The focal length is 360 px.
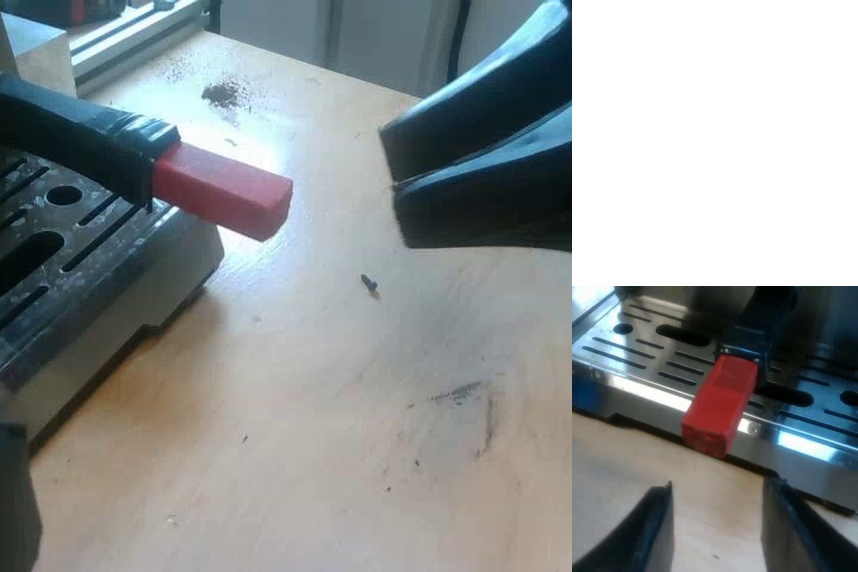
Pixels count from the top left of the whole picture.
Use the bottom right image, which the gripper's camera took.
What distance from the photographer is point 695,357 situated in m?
0.349

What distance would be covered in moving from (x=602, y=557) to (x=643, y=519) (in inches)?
0.78

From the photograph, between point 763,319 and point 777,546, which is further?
point 763,319

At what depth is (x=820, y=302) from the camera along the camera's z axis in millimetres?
321

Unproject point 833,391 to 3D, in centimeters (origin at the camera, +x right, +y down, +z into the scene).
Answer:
(10.0, -3.2, 31.0)

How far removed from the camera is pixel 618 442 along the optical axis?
0.350 m

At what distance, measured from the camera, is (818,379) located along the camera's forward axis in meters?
0.323

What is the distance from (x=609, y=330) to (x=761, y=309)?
209 mm

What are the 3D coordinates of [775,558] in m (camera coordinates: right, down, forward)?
(0.019, 0.041, 0.116)

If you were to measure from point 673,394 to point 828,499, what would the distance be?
0.504ft

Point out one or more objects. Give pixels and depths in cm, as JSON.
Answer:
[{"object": "desk", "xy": [610, 470], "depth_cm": 32.7}, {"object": "slotted drip tray", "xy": [639, 351], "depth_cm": 35.2}, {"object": "holder", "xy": [746, 342], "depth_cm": 19.3}]

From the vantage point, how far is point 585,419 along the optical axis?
0.370 metres

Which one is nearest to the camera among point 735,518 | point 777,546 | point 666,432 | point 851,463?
point 777,546

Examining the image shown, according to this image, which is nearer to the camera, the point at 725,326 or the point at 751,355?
the point at 751,355

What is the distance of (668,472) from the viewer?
0.327 meters

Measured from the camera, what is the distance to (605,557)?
0.083 metres

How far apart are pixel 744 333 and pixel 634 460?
0.599 ft

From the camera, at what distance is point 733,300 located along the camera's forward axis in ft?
1.168
